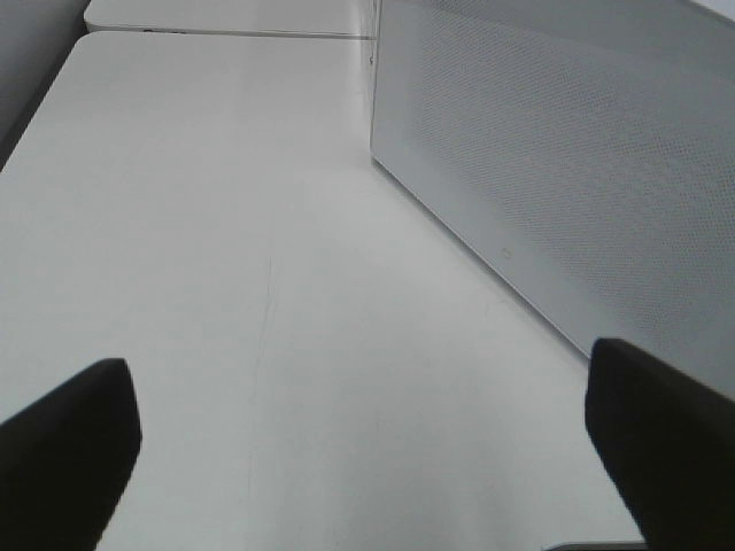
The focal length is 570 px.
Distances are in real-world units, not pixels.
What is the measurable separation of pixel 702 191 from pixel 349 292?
0.249 metres

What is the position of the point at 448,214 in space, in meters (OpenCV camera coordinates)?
(0.071, -0.031, 0.486)

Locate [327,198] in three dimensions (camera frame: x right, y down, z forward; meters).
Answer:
(-0.034, -0.048, 0.518)

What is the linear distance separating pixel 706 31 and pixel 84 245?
1.478 ft

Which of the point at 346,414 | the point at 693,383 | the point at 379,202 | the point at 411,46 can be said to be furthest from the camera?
the point at 379,202

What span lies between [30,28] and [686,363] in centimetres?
73.3

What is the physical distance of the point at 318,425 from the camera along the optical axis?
14.71 inches

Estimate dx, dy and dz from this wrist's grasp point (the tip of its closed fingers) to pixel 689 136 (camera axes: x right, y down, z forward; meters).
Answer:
(0.161, -0.088, 0.163)

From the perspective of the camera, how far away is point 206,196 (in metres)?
0.514

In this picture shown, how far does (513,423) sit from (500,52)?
242 mm

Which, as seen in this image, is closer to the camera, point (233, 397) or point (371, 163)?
point (233, 397)

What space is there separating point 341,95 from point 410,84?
0.187 meters

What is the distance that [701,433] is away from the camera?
86 millimetres

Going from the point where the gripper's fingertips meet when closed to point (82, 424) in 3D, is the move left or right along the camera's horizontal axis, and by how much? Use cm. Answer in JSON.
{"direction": "left", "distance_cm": 4.9}

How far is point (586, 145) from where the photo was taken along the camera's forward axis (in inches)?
13.27

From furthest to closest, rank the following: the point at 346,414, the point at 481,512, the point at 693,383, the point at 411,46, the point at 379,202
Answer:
the point at 379,202 → the point at 411,46 → the point at 346,414 → the point at 481,512 → the point at 693,383

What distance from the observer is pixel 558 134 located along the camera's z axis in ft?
1.151

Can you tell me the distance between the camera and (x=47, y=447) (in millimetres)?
89

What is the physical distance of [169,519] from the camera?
13.10 inches

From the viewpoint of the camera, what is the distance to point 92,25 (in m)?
0.711

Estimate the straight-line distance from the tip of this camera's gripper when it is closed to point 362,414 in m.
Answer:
0.270

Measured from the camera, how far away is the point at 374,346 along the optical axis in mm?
415

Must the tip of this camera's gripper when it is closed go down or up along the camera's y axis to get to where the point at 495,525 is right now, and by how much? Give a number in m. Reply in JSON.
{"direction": "down", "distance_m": 0.130}

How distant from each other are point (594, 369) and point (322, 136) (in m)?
0.488

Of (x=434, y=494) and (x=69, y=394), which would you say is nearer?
(x=69, y=394)

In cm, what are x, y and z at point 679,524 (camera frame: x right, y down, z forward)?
(5.1, 4.4, 9.3)

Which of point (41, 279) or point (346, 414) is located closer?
point (346, 414)
